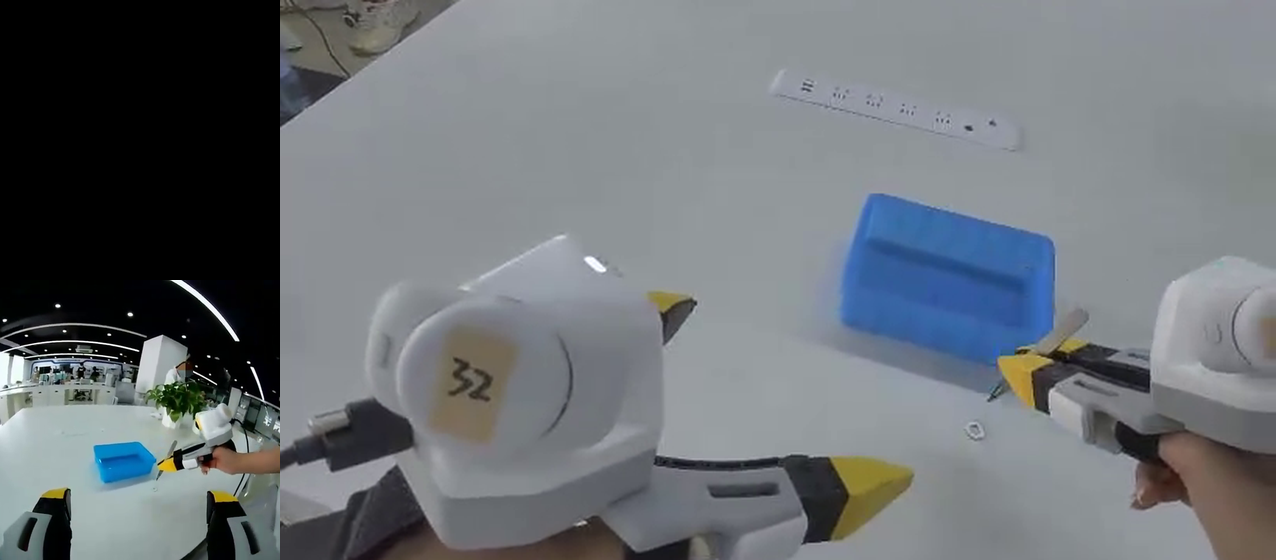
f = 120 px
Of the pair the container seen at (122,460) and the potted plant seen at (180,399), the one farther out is the potted plant.
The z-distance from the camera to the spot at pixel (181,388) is 717 millimetres.
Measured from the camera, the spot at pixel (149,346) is 3097 millimetres away.
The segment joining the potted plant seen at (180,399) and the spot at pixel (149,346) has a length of 3158 millimetres.
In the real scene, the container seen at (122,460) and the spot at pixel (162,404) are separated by 465 millimetres, point to point.
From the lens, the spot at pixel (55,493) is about 69 millimetres away.
